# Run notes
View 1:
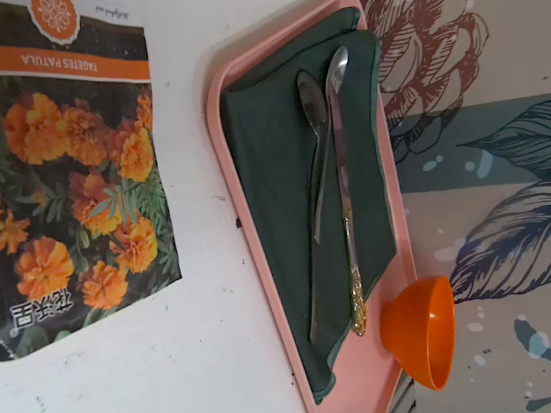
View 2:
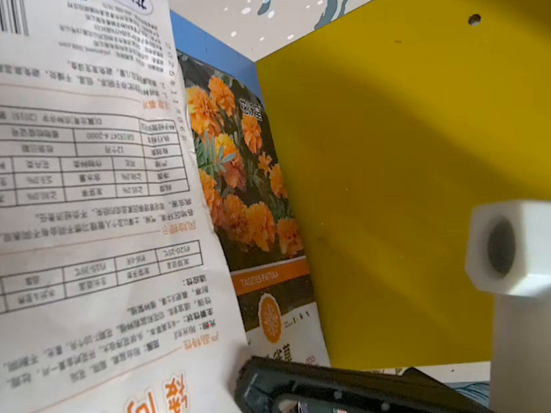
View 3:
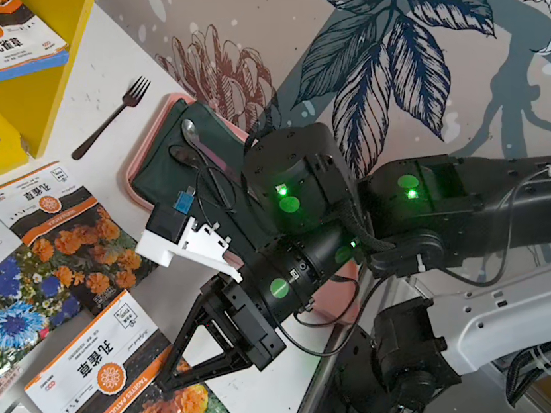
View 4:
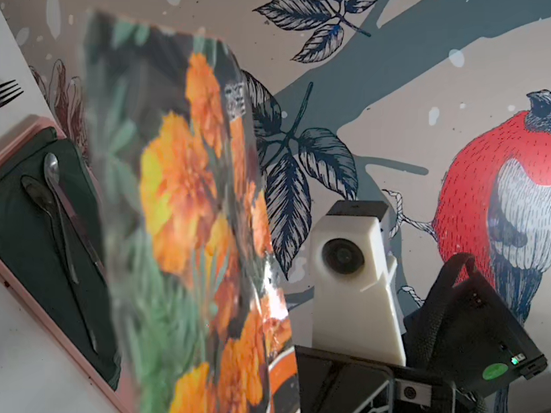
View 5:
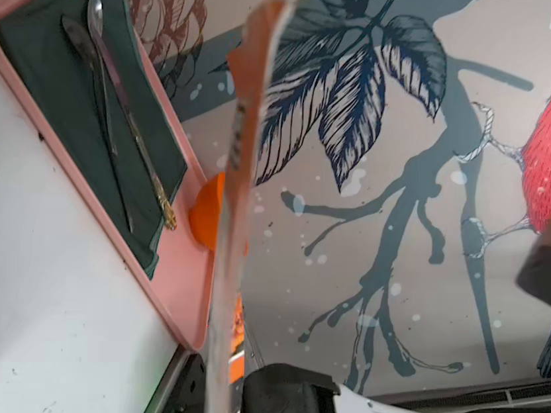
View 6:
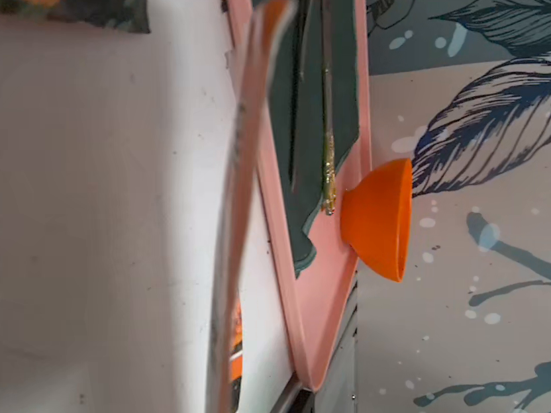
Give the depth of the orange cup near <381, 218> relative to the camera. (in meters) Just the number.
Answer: 0.422
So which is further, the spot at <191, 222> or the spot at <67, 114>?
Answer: spot at <191, 222>
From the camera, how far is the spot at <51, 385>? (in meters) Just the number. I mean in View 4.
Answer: 0.396
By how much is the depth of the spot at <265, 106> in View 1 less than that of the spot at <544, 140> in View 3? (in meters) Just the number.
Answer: 0.378
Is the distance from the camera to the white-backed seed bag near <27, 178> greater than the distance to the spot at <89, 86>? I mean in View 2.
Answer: no
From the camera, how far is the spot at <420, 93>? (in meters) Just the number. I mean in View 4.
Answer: 0.679
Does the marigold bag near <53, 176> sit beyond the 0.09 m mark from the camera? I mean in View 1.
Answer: yes
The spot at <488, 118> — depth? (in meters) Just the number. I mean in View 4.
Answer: 0.680
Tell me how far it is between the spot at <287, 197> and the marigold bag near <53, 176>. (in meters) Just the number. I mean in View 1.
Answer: 0.195
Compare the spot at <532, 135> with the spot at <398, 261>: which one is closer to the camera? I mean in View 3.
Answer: spot at <398, 261>
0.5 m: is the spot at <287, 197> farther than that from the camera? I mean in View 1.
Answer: no
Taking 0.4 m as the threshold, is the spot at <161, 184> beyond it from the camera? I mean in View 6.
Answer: no
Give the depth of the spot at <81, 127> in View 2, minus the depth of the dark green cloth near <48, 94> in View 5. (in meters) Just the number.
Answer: -0.202
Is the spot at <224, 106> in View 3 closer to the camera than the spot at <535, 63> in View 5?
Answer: no
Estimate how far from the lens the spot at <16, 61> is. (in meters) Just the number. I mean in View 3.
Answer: 0.360
